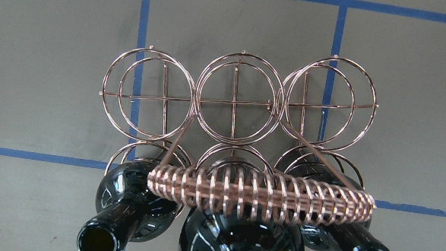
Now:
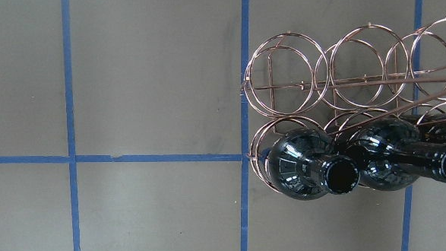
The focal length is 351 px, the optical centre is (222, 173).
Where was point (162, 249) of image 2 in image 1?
out of view
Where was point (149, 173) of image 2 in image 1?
[25, 170]
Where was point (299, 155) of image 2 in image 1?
[120, 192]
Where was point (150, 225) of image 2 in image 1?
[23, 225]
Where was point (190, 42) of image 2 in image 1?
[81, 35]
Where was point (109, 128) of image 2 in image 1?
out of view
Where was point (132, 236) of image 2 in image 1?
[4, 233]
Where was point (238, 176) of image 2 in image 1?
hidden
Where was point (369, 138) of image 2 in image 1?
hidden
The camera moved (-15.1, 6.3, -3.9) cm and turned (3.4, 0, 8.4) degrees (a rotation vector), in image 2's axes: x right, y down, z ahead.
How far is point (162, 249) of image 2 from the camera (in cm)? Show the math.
Same point in image 1: out of view, so can't triangulate
Depth by eye ≈ 51.6 cm
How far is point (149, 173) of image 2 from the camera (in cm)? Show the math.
Same point in image 1: (25, 170)
Lens distortion: small
Corrected for the turn = (25, 170) rotated by (-3.4, 0, -8.4) degrees = (27, 220)
Shift in x = 27 - 149 = -122 px
Pixels from centre = 27 - 222 = -195 px
Depth = (focal length · move right - pixels from centre · move ahead) / shift = (351 · (-15.1) - (-195) · (-3.9)) / (-122) = (-5300.1 - 760.5) / (-122) = -6060.6 / (-122) = 49.7 cm
